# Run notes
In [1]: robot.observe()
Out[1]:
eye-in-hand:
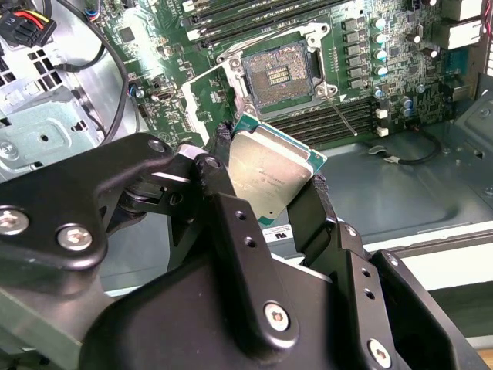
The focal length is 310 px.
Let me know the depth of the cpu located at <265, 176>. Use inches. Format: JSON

{"estimate_in": 5.9}

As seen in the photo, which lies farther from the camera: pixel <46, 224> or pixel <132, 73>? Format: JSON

{"estimate": "pixel <132, 73>"}

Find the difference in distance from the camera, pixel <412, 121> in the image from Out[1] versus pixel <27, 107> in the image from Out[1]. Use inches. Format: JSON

{"estimate_in": 3.3}

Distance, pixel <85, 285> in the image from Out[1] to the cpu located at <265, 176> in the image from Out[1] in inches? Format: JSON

{"estimate_in": 4.0}

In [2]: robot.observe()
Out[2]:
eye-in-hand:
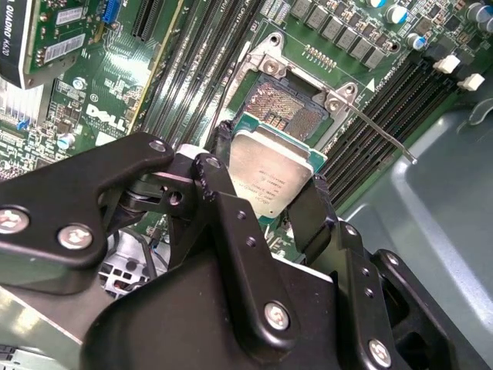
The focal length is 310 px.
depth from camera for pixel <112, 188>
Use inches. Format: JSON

{"estimate_in": 3.3}

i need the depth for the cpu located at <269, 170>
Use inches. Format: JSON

{"estimate_in": 5.8}

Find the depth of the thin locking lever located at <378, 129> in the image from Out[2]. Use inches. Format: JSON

{"estimate_in": 7.8}

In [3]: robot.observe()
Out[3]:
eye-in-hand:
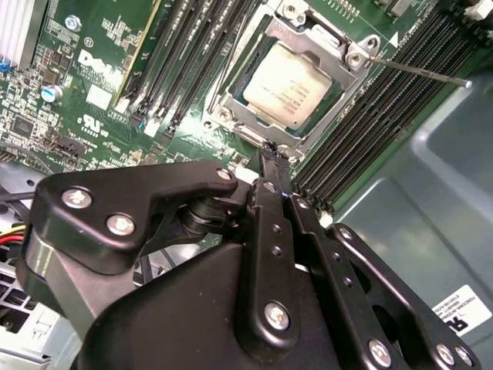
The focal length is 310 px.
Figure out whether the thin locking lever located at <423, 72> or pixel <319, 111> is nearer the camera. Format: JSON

{"estimate": "thin locking lever located at <423, 72>"}

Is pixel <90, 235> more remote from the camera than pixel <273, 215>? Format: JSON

{"estimate": false}

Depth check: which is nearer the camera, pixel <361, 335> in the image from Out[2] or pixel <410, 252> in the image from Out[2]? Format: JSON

{"estimate": "pixel <361, 335> in the image from Out[2]"}

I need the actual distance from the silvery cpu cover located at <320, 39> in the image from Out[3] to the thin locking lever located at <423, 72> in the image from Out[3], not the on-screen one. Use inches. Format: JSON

{"estimate_in": 2.3}

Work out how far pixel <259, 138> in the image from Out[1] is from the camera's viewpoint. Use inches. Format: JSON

{"estimate_in": 5.7}

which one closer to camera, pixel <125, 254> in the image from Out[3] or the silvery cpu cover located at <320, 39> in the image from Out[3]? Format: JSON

{"estimate": "pixel <125, 254> in the image from Out[3]"}

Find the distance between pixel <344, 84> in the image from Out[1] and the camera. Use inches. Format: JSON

{"estimate_in": 11.5}

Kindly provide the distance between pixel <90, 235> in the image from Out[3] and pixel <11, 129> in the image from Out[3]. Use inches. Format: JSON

{"estimate_in": 7.4}

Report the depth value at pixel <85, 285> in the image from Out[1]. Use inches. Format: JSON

{"estimate_in": 2.5}

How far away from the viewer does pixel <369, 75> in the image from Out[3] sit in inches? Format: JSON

{"estimate_in": 7.3}

